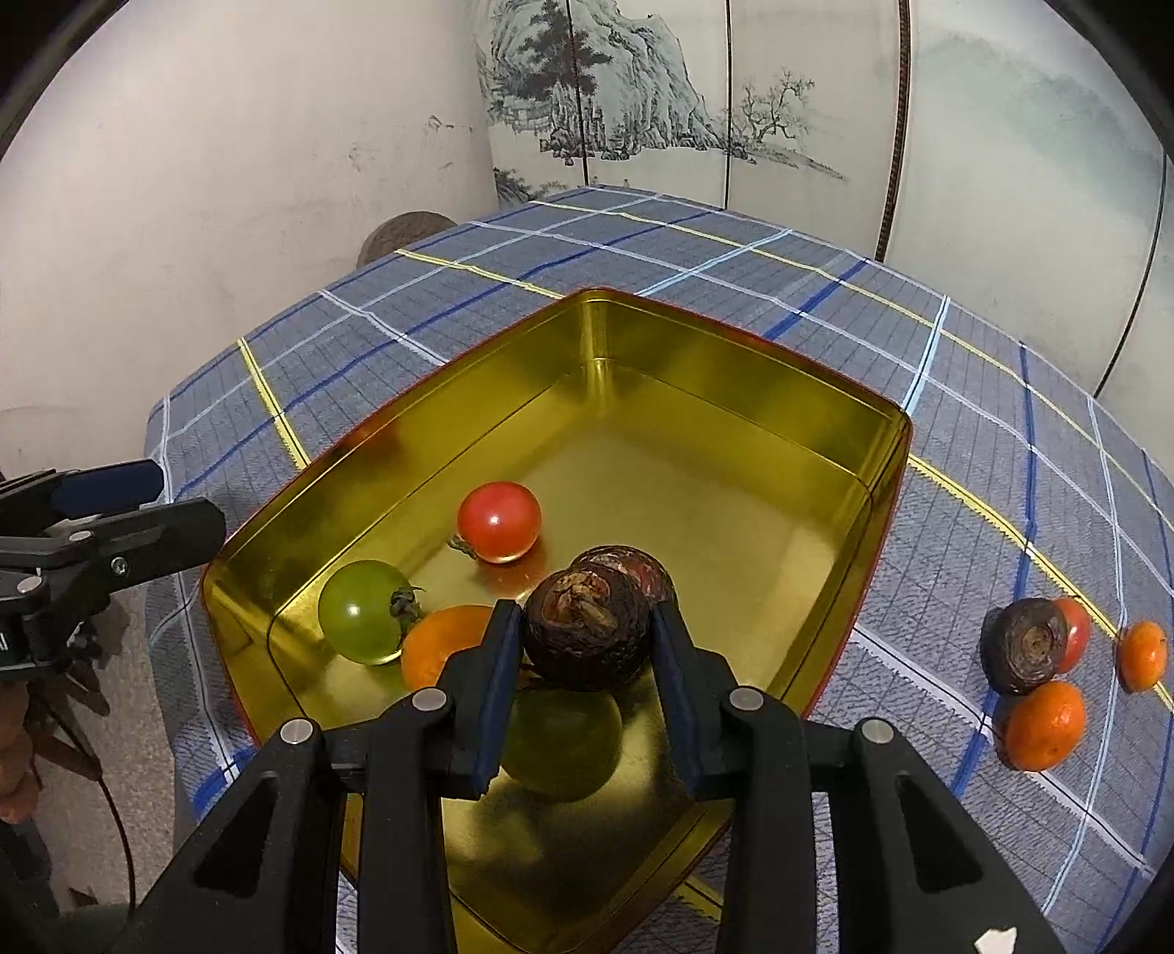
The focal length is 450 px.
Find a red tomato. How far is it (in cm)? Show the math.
Pixel: (499, 518)
Edge pixels: (469, 546), (532, 494)
Size in pixels = √((532 - 469)² + (546 - 494)²) = 82 px
Real size ≈ 3.0 cm
Depth = focal length · real size / size in pixels = 450 · 3.0 / 82 = 16.5 cm
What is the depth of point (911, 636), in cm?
13.8
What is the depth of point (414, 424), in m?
0.183
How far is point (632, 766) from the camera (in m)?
0.123
